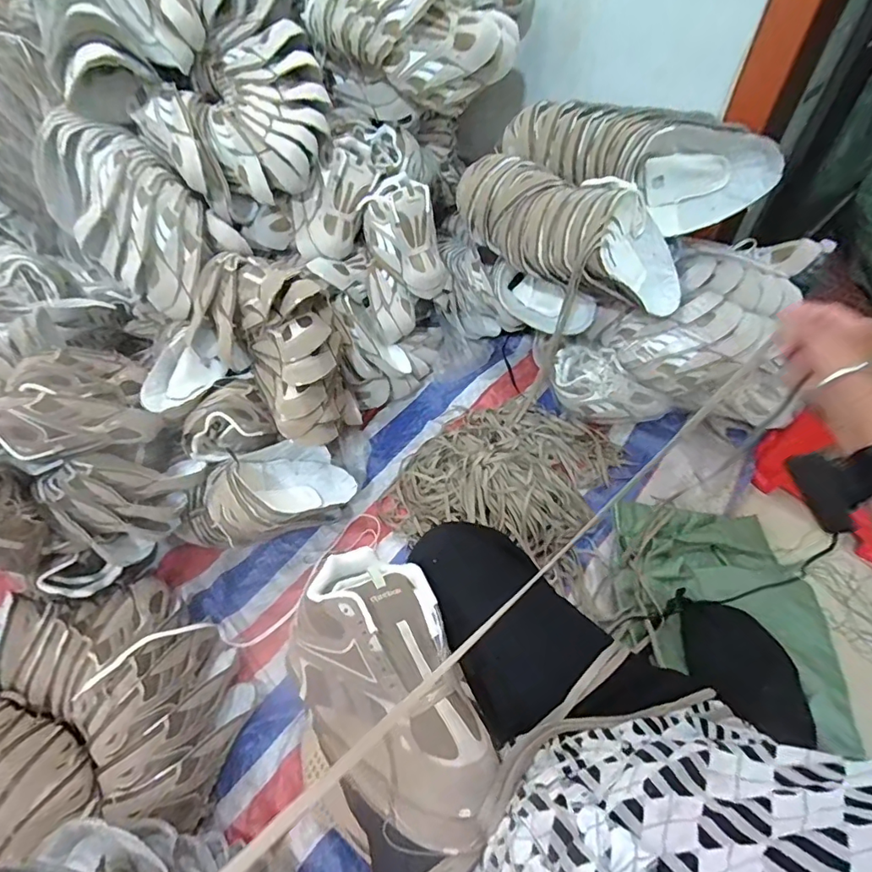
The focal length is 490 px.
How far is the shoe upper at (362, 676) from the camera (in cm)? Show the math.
Edge pixels: (331, 555), (450, 856)
Real size ≈ 28.2 cm
Size in the image = sqrt((450 - 331)^2 + (856 - 555)^2) = 324 px
Distance from the camera = focal length * real size / size in the image = 490 * 28.2 / 324 = 42.6 cm
